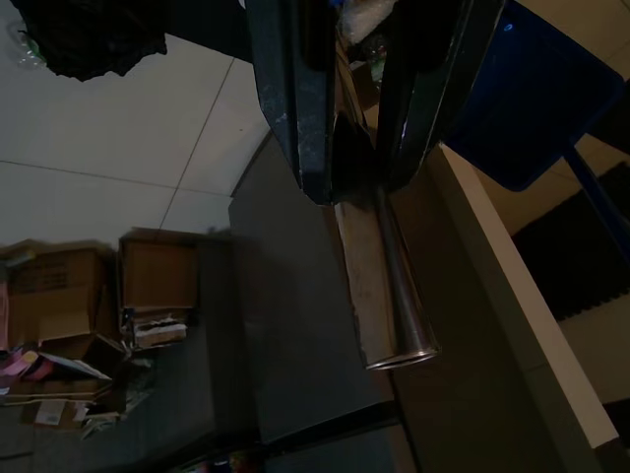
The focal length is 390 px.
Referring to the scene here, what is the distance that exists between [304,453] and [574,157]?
2.572ft

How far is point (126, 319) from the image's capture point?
1261mm

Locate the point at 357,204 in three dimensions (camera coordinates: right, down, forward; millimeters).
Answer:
(10, -9, 90)

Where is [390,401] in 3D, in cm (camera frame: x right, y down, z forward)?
(13.5, 27.7, 68.9)

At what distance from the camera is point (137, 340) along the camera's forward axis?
1261 millimetres

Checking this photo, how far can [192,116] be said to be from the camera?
966 millimetres

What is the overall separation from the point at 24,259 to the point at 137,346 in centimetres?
43.7

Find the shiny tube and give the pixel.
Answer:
[400,296]

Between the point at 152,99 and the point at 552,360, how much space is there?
109.8 centimetres

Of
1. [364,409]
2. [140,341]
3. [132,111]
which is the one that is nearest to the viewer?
[364,409]

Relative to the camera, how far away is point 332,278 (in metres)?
0.798

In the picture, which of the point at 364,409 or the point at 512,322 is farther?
the point at 512,322

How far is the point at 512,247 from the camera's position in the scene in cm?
104.3

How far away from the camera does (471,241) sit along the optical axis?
104.9 centimetres

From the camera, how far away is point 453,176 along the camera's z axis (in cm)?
110.5

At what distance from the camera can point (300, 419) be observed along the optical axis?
0.855 metres

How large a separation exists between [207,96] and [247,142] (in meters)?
0.186
